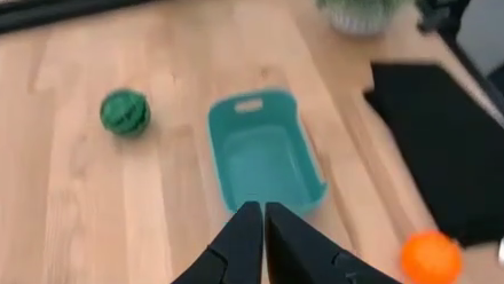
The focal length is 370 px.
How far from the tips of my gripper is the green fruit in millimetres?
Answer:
367mm
